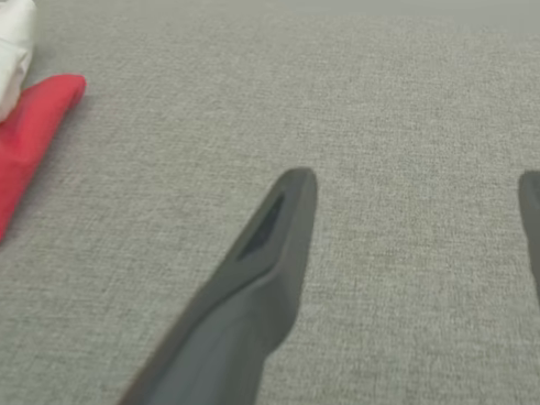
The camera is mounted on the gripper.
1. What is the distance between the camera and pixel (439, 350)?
That's 16.9 centimetres.
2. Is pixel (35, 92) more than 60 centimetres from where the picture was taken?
no
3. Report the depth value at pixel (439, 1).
It's about 63.7 centimetres away.
